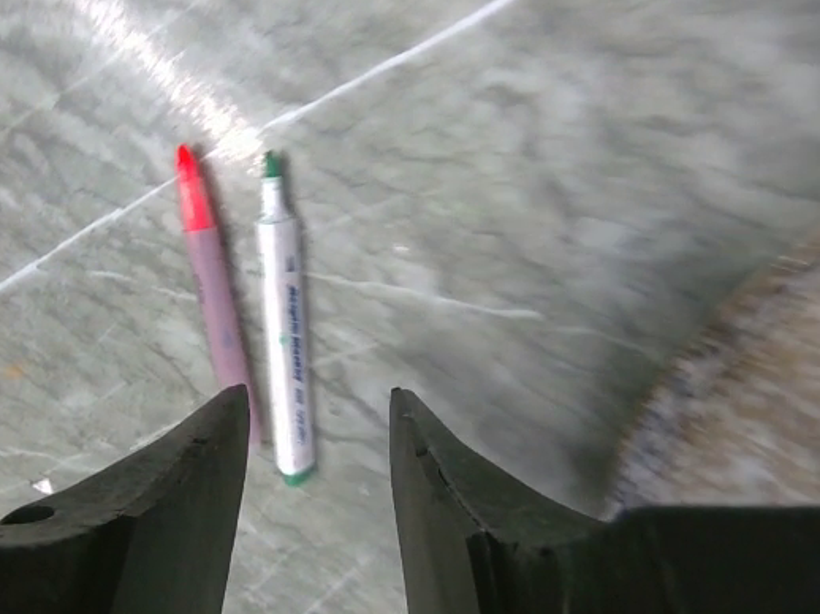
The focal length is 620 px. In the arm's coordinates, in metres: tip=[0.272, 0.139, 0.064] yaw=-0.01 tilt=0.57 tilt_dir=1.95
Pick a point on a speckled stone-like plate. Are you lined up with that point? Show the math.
Speckled stone-like plate: at (732, 431)
Spot straight below the gripper: (364, 325)
Gap right in the picture ≈ 0.108 m
Gap up in the picture ≈ -0.019 m
Picture right, in the arm's axes = (cos(yaw), sin(yaw)) = (cos(-0.01), sin(-0.01)) = (1.000, -0.010)
Picture up, in the arm's axes = (-sin(yaw), cos(yaw)) = (0.010, 1.000)
Move = gap right × picture right + gap up × picture up = 0.108 × (1.000, -0.010) + (-0.019) × (0.010, 1.000) = (0.108, -0.020) m
Target = tip + move = (0.272, 0.139) + (0.108, -0.020) = (0.380, 0.119) m
Distance to move = √(0.108² + (-0.020)²) = 0.110 m
Lined up (within 0.02 m)? 0.110 ≥ 0.02, so no
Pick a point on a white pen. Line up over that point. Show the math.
White pen: at (279, 234)
Spot straight below the gripper: (364, 325)
Gap right in the picture ≈ -0.026 m
Gap up in the picture ≈ 0.029 m
Picture right, in the arm's axes = (cos(yaw), sin(yaw)) = (cos(-0.01), sin(-0.01)) = (1.000, -0.010)
Picture up, in the arm's axes = (-sin(yaw), cos(yaw)) = (0.010, 1.000)
Move = gap right × picture right + gap up × picture up = -0.026 × (1.000, -0.010) + 0.029 × (0.010, 1.000) = (-0.026, 0.029) m
Target = tip + move = (0.272, 0.139) + (-0.026, 0.029) = (0.246, 0.168) m
Distance to move = √((-0.026)² + 0.029²) = 0.039 m
Lined up before the move (within 0.02 m)? 0.039 ≥ 0.02, so no
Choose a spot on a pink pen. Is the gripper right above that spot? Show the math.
Pink pen: at (205, 246)
Spot straight below the gripper: (364, 325)
Gap right in the picture ≈ -0.049 m
Gap up in the picture ≈ 0.026 m
Picture right, in the arm's axes = (cos(yaw), sin(yaw)) = (cos(-0.01), sin(-0.01)) = (1.000, -0.010)
Picture up, in the arm's axes = (-sin(yaw), cos(yaw)) = (0.010, 1.000)
Move = gap right × picture right + gap up × picture up = -0.049 × (1.000, -0.010) + 0.026 × (0.010, 1.000) = (-0.049, 0.026) m
Target = tip + move = (0.272, 0.139) + (-0.049, 0.026) = (0.223, 0.165) m
Distance to move = √((-0.049)² + 0.026²) = 0.055 m
Lined up (within 0.02 m)? 0.055 ≥ 0.02, so no
